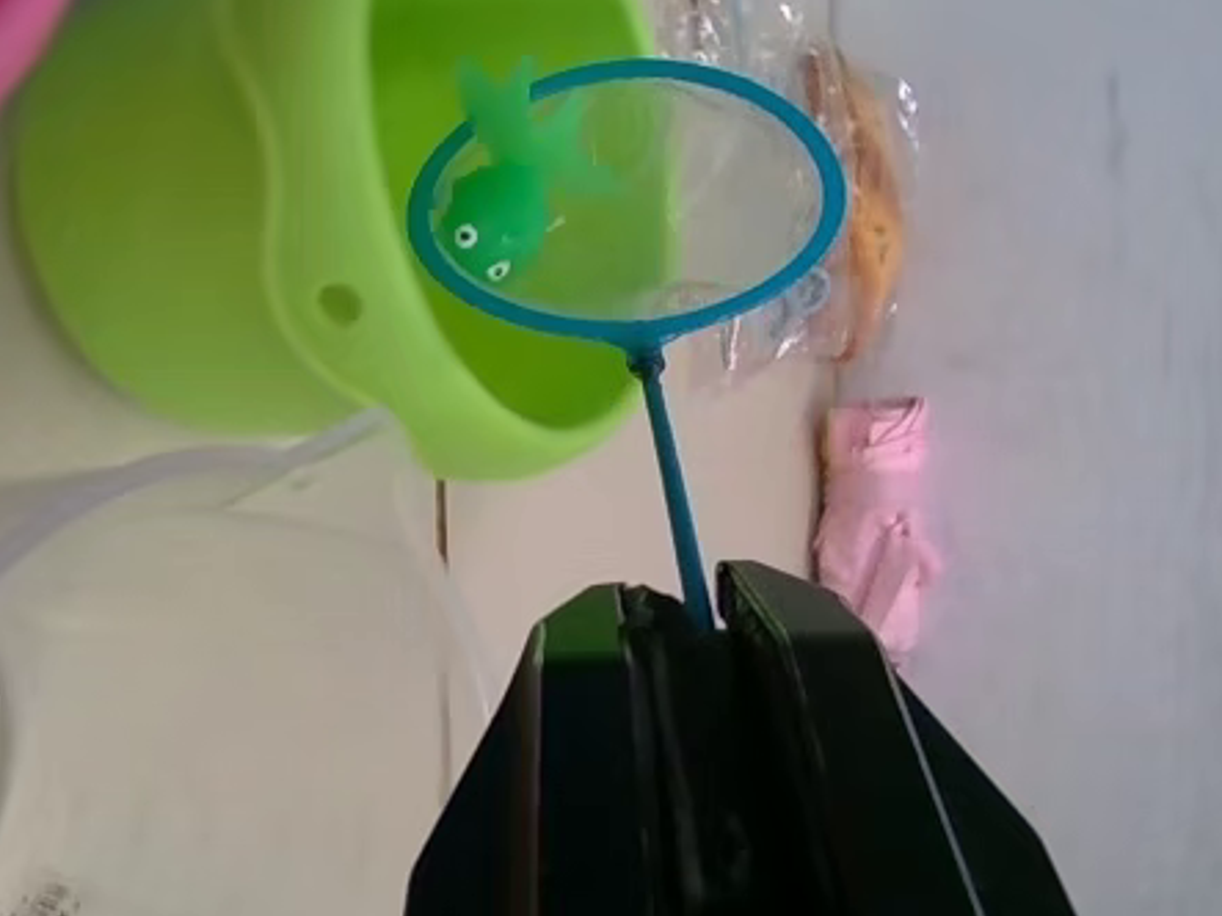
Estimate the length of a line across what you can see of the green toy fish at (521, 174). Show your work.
Actual span: about 2.0 cm
Edge pixels: (476, 169), (591, 184)
Span in pixels = sqrt((591 - 476)^2 + (184 - 169)^2) = 116 px
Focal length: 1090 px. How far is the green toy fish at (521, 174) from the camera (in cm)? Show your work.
Distance from the camera = focal length * actual span / span in pixels = 1090 * 2.0 / 116 = 18.8 cm
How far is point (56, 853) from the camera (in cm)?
21.5
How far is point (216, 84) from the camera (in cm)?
16.7
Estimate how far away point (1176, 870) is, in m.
0.62
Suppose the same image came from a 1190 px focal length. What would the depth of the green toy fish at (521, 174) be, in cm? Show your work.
Distance from the camera = focal length * actual span / span in pixels = 1190 * 2.0 / 116 = 20.5 cm
